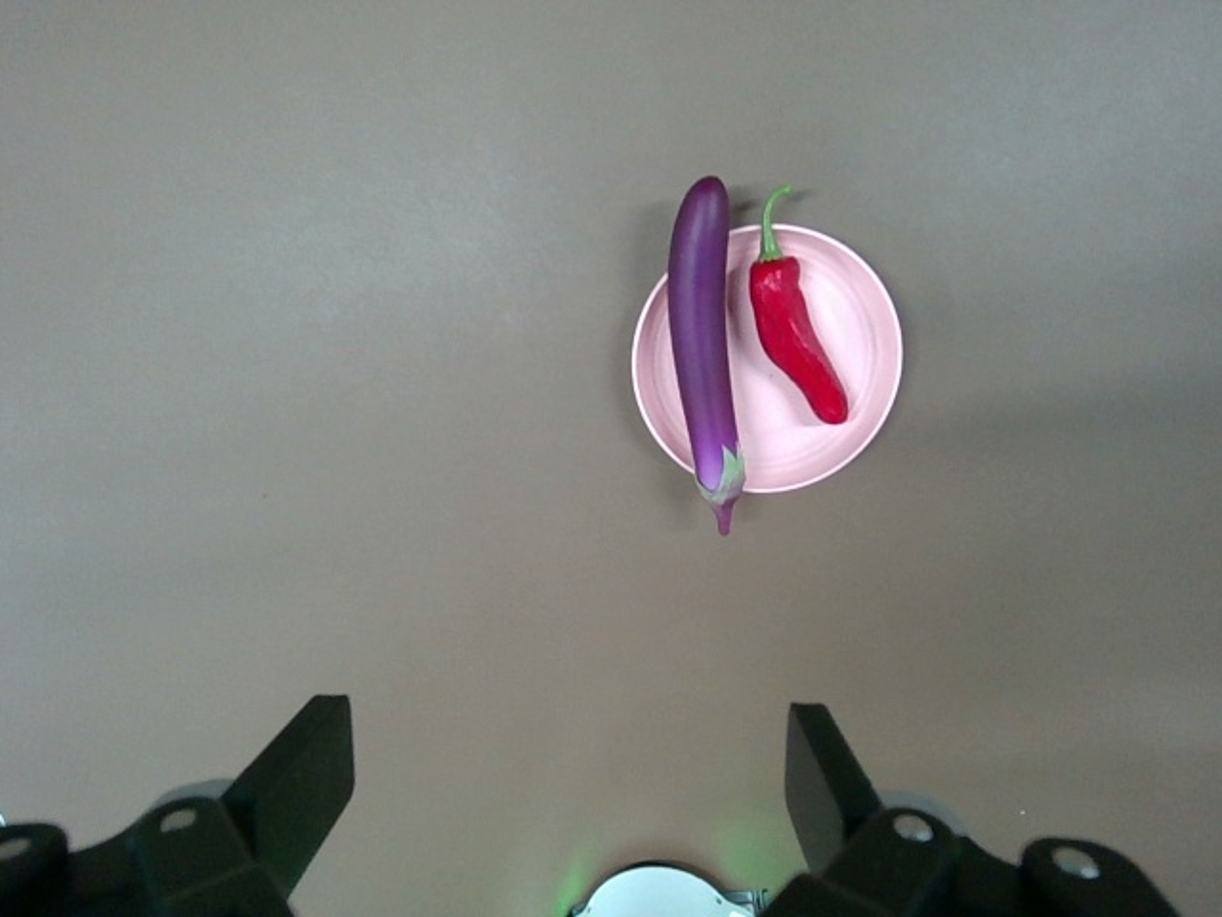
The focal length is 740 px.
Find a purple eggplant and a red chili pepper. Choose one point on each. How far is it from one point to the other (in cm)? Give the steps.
Purple eggplant: pixel (701, 224), depth: about 48.8 cm
Red chili pepper: pixel (778, 304), depth: about 52.3 cm
Offset in the image plane: about 7.4 cm
Depth offset = 52.3 - 48.8 = 3.5 cm
Straight-line distance = sqrt(offset in the image plane^2 + depth offset^2) = sqrt(7.4^2 + 3.5^2) = 8.2 cm
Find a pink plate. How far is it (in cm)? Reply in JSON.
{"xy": [791, 449], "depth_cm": 58.2}
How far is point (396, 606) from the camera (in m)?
0.651
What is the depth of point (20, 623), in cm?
68.1
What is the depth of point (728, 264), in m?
0.548
